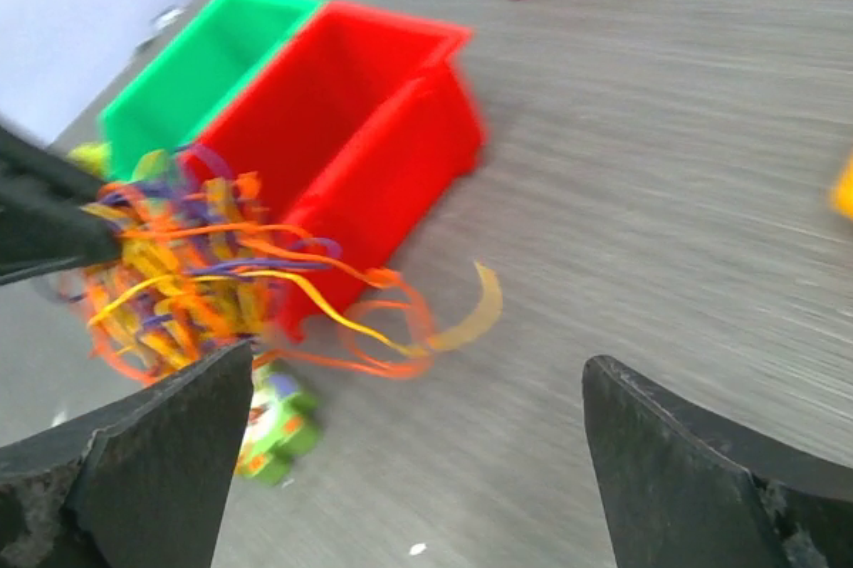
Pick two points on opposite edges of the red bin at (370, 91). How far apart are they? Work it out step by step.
Real size ≈ 13.2 cm
Edge pixels: (285, 45), (440, 194)
Size in pixels = √((440 − 285)² + (194 − 45)²) = 215 px
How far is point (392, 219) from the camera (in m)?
0.346
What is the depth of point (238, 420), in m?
0.141
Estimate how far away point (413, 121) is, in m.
0.320
